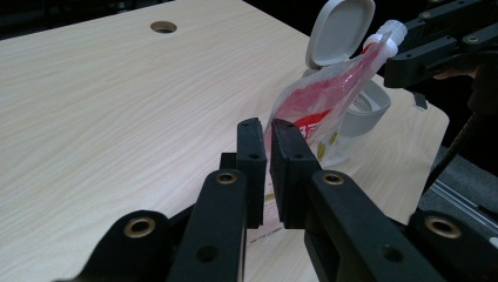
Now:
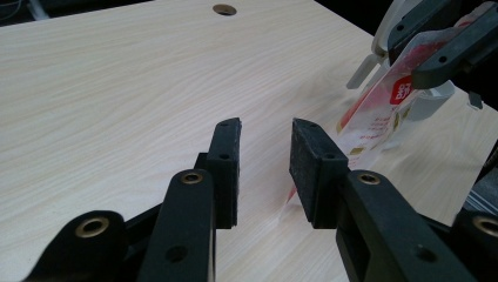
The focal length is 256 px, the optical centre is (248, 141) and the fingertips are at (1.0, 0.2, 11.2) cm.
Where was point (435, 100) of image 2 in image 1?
[373, 115]
